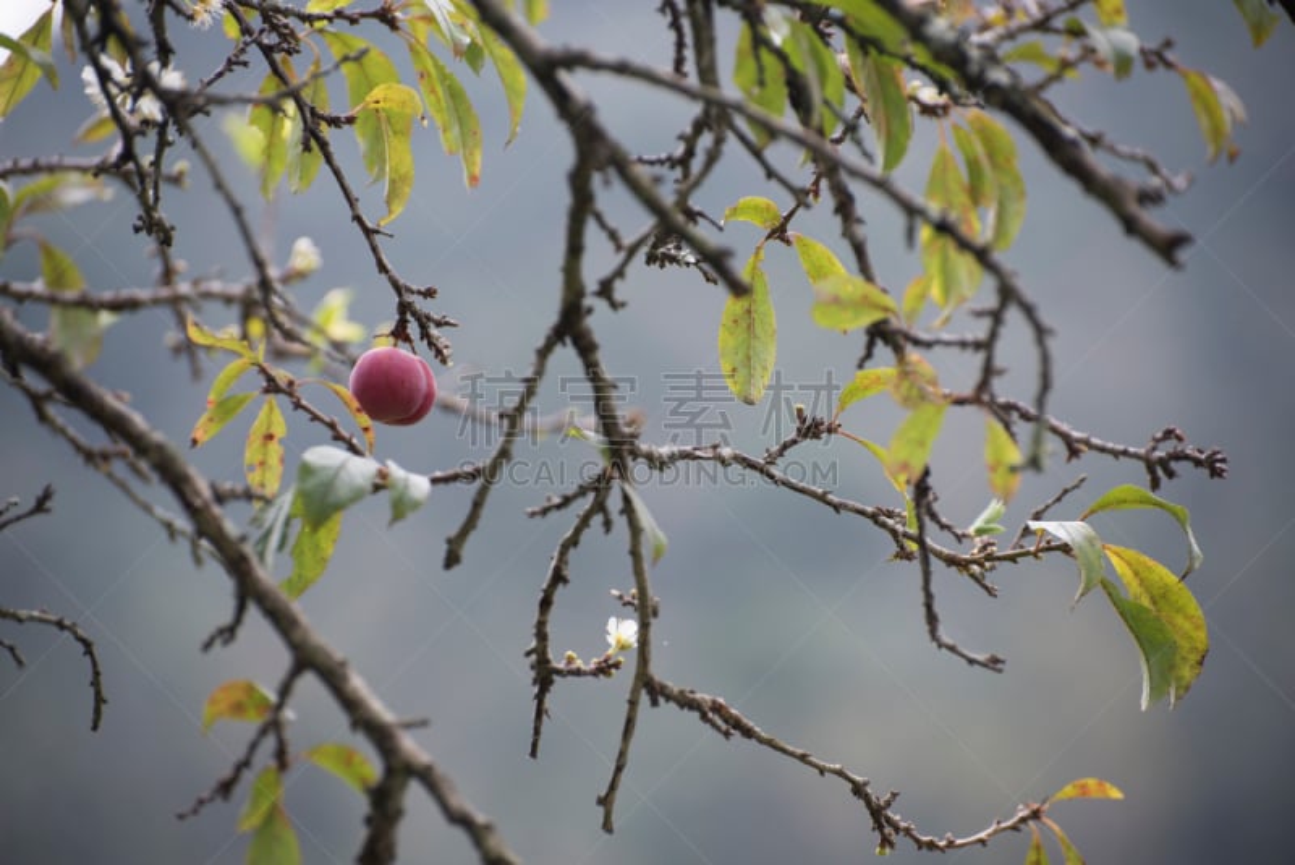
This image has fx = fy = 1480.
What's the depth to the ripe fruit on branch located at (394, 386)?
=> 68.4 centimetres.
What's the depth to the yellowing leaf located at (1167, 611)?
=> 58.1 centimetres.
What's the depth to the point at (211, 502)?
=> 42.4 centimetres.
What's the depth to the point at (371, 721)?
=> 39.9 centimetres.
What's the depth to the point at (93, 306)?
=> 41.7 centimetres.
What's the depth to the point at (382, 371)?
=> 68.3 centimetres.
